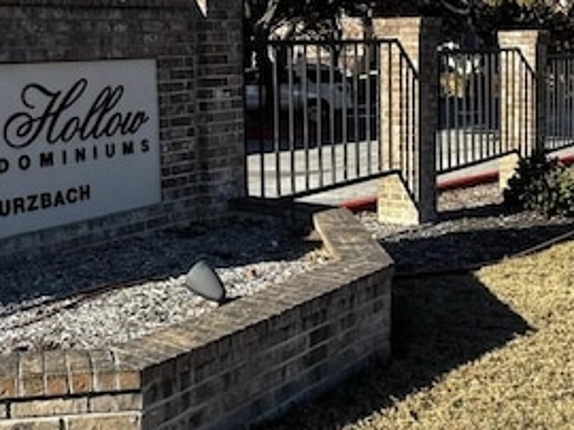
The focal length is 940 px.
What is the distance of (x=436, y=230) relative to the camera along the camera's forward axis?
927cm

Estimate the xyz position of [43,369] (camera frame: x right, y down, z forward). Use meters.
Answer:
(-0.93, 0.59, 3.58)

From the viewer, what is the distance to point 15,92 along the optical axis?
577cm

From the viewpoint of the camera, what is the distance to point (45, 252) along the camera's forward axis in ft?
20.1

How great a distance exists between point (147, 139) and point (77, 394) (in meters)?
3.58

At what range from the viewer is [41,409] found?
3.59m

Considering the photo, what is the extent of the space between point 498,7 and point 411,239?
2320 centimetres

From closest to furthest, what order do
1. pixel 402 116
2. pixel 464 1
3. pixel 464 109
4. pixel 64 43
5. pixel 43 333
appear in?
pixel 43 333 → pixel 64 43 → pixel 402 116 → pixel 464 109 → pixel 464 1

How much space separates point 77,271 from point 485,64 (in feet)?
22.9

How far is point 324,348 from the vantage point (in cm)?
479

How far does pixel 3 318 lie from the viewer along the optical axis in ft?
16.0

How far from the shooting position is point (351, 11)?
1003 inches

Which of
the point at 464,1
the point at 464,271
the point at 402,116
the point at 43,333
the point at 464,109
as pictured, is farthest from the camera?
the point at 464,1

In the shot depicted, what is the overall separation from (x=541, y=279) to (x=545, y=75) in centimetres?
530

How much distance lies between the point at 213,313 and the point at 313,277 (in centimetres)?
82

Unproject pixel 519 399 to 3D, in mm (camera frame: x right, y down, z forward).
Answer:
(1088, 858, 4751)

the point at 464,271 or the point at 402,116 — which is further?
the point at 402,116

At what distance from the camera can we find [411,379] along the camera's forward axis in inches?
197

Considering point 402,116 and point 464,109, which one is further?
point 464,109

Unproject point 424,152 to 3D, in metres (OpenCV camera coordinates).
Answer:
(1.31, -0.62, 9.36)

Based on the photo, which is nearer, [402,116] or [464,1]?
[402,116]

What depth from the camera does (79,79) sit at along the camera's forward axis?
20.6 ft

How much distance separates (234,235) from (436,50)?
3.51 m
